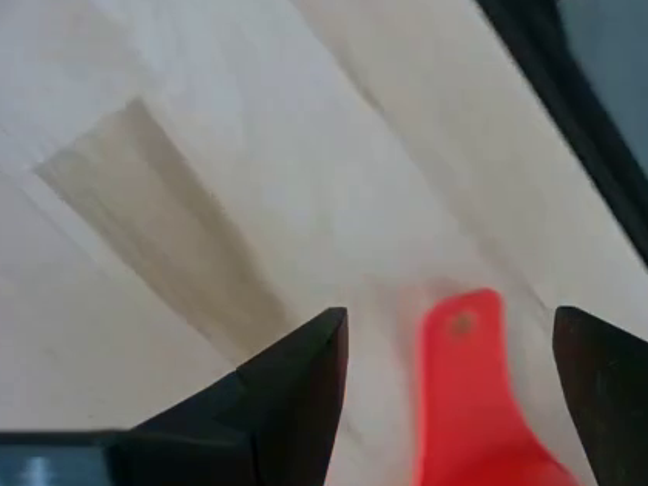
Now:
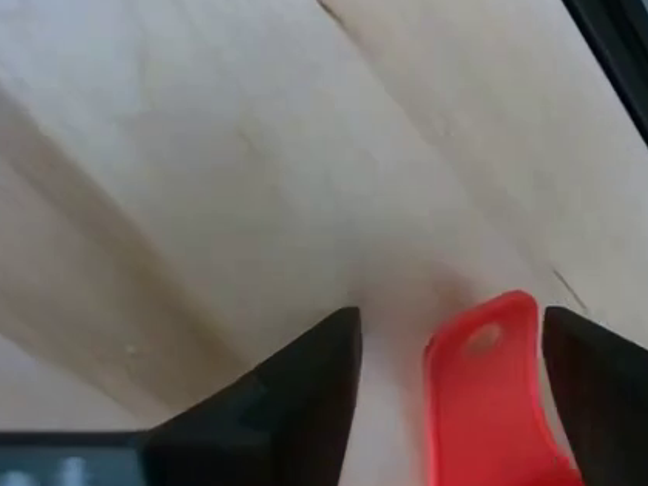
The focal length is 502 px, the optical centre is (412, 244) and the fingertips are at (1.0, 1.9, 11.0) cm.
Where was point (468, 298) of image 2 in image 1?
[449, 292]
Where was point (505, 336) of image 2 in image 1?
[479, 323]
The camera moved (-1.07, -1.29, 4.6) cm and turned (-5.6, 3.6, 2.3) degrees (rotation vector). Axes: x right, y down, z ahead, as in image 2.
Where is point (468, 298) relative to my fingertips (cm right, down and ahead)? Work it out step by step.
Same point in image 1: (449, 292)
Lens distortion: small
With the camera's turn undone = (449, 292) rotated by (5.6, -3.6, -2.3) degrees = (418, 242)
Disparity in y = 242 - 298 = -56 px
Pixels from centre = 242 - 244 = -2 px
Depth = (focal length · move down - pixels from centre · move ahead) / disparity = (502 · (-1.29) - (-2) · 4.6) / (-56) = (-647.58 - (-9.2)) / (-56) = -638.38 / (-56) = 11.4 cm
Right of the camera = (x - centre x) · depth / focal length = (468 - 412) · 11.4 / 502 = 1.3 cm
Down from the camera = (y - centre y) · depth / focal length = (298 - 244) · 11.4 / 502 = 1.2 cm
Offset = (right, down, depth) - fingertips = (1.3, 1.2, 11.4) - (1.0, 1.9, 11.0) = (0.3, -0.7, 0.4) cm
Is that point where the fingertips would close? maybe
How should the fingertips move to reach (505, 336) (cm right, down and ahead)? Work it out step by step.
Same point in image 1: (479, 323)
Lens distortion: small
With the camera's turn undone = (479, 323) rotated by (5.6, -3.6, -2.3) degrees = (449, 271)
Disparity in y = 271 - 336 = -65 px
Pixels from centre = 271 - 244 = 27 px
Depth = (focal length · move down - pixels from centre · move ahead) / disparity = (502 · (-1.29) - 27 · 4.6) / (-65) = (-647.58 - 124.2) / (-65) = -771.78 / (-65) = 11.9 cm
Right of the camera = (x - centre x) · depth / focal length = (505 - 412) · 11.9 / 502 = 2.2 cm
Down from the camera = (y - centre y) · depth / focal length = (336 - 244) · 11.9 / 502 = 2.2 cm
Offset = (right, down, depth) - fingertips = (2.2, 2.2, 11.9) - (1.0, 1.9, 11.0) = (1.2, 0.3, 0.9) cm
Is that point where the fingertips would close? maybe
